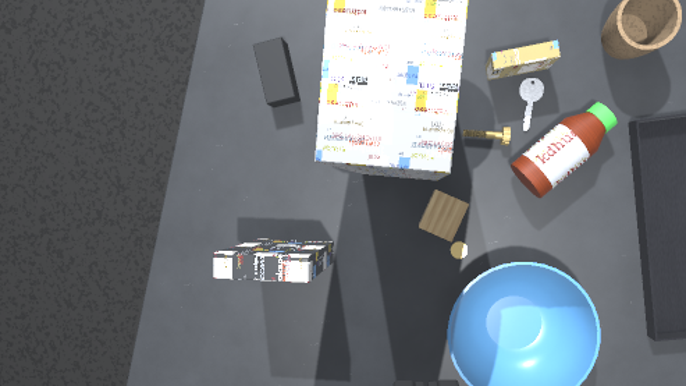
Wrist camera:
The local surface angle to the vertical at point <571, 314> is 38°.
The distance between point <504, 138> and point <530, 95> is 5.7 centimetres.
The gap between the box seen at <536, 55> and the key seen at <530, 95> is 0.6 centimetres.
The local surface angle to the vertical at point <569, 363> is 30°.
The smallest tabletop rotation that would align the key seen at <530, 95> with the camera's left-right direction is 88°.
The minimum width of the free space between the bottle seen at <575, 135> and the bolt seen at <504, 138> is 1.8 centimetres.
